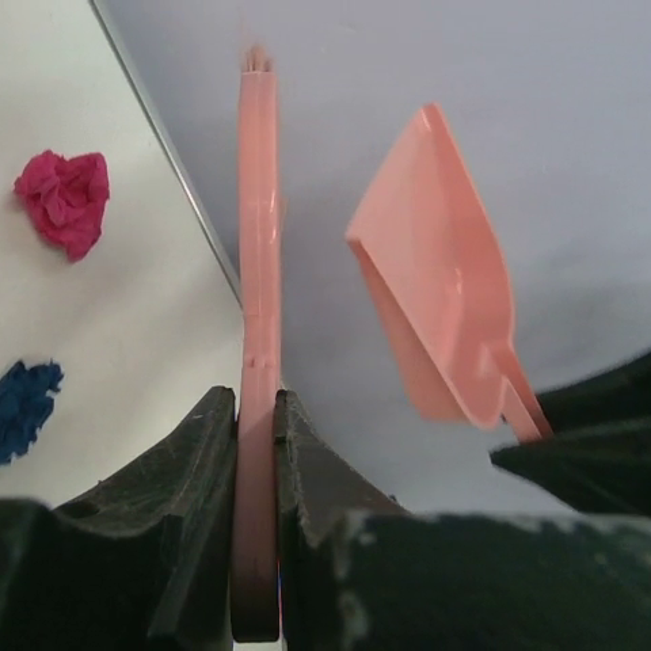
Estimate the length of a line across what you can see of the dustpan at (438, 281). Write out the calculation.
Actual size ≈ 13.3 cm
Endpoints: (388, 154), (495, 425)
Size in the image = √((495 − 388)² + (425 − 154)²) = 291 px
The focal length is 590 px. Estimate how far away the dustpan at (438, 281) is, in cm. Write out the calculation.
Distance from the camera = focal length × actual size ÷ size in the image = 590 × 13.3 ÷ 291 = 27.0 cm
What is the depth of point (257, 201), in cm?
15.0
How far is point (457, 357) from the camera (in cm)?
31.1
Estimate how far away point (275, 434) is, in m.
0.11
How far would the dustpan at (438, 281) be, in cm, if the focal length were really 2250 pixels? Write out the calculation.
Distance from the camera = focal length × actual size ÷ size in the image = 2250 × 13.3 ÷ 291 = 102.8 cm
